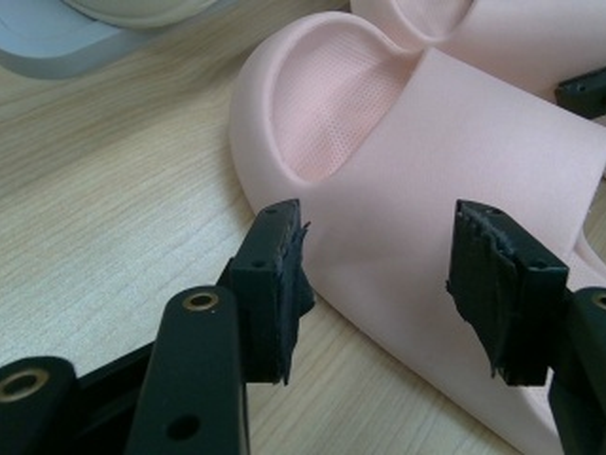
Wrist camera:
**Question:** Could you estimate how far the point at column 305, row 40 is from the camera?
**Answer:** It's about 6.3 inches away.

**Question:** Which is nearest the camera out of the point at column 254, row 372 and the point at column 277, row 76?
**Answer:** Should be the point at column 254, row 372.

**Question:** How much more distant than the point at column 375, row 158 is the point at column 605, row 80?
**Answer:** Looks like 1.5 inches.

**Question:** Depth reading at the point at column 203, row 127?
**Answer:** About 7.2 inches from the camera.

